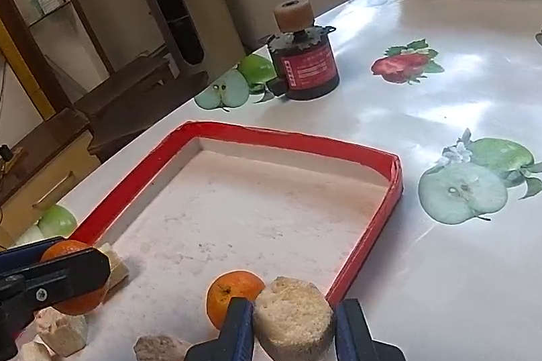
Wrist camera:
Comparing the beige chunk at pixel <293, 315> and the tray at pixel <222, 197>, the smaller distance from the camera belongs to the beige chunk.
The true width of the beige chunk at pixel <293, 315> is 0.024m.
